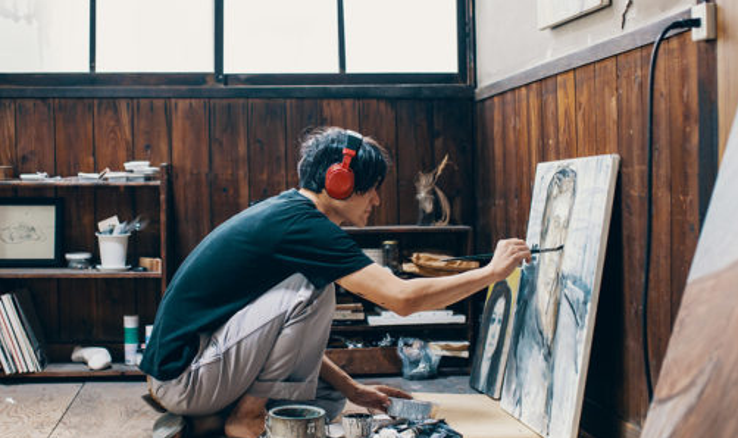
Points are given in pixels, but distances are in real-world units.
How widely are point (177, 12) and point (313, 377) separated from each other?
2128mm

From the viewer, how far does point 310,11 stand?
4112 mm

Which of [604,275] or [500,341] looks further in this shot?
[500,341]

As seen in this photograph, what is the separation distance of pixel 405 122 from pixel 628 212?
5.37 ft

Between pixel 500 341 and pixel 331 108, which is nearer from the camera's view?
pixel 500 341

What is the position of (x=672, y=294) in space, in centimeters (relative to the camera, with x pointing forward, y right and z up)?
(239, 81, -20)

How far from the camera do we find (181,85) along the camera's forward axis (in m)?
3.97

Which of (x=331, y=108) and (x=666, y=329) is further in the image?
(x=331, y=108)

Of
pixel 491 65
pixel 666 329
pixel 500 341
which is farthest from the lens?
pixel 491 65

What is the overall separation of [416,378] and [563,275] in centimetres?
107

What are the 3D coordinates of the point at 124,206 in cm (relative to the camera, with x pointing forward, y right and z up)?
(393, -113, 6)

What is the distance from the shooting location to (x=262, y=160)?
4008 mm

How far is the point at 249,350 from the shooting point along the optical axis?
100 inches

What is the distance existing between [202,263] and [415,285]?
25.7 inches

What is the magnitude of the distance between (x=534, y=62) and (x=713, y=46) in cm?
124

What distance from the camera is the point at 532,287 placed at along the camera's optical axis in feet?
9.97

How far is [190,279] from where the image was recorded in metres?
2.61

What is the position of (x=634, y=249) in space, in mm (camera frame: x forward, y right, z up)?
(2590, 768, -88)

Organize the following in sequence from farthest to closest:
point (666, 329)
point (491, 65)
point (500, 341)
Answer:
point (491, 65)
point (500, 341)
point (666, 329)

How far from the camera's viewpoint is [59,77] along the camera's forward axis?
3.92 meters

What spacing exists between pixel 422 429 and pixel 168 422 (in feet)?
2.59

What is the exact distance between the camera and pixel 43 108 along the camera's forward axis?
3884 mm

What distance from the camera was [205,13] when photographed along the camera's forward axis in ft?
13.3
